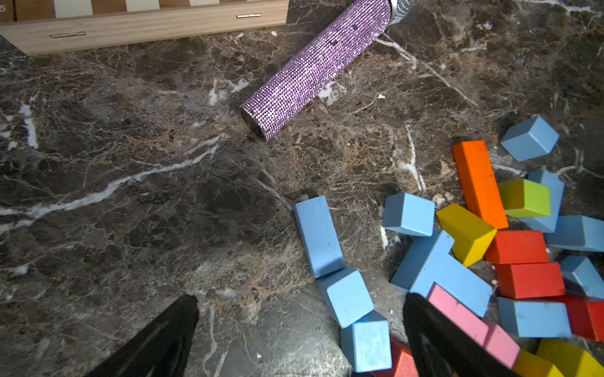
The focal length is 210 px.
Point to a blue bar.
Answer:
[318, 235]

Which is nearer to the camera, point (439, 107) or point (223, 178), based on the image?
point (223, 178)

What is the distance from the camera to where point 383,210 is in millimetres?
210

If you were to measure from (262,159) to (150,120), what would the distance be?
0.105m

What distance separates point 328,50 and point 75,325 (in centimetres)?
28.6

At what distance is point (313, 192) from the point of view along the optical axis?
203 millimetres

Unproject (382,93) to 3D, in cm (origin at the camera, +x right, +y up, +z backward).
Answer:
(9.7, 9.4, -23.8)

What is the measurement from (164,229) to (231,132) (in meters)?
0.097

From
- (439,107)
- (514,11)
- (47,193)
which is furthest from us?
(514,11)

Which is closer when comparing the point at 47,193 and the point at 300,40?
the point at 47,193

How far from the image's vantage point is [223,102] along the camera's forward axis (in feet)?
0.677

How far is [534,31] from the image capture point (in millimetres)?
303

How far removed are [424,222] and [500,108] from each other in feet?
0.665

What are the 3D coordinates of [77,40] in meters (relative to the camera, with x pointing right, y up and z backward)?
(-0.194, 0.119, -0.187)

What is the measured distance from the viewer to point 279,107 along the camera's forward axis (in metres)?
0.179

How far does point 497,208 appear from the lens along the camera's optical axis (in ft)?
0.700

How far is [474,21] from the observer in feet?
0.941

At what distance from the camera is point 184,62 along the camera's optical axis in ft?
0.685
